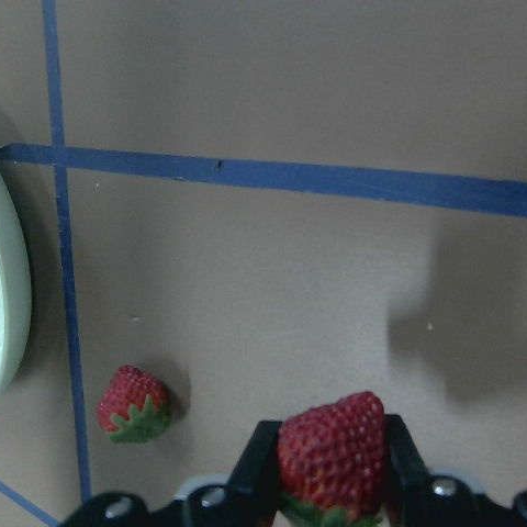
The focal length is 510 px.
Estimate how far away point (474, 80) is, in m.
0.14
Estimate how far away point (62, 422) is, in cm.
29.5
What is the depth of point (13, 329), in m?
0.26
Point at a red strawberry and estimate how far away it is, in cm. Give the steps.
Location: (133, 414)
Endpoints: (103, 393), (167, 425)
Size in pixels = √((167 - 103)² + (425 - 393)²) = 72 px
True size ≈ 3.2 cm
Depth = focal length × true size / size in pixels = 510 × 3.2 / 72 = 22.7 cm
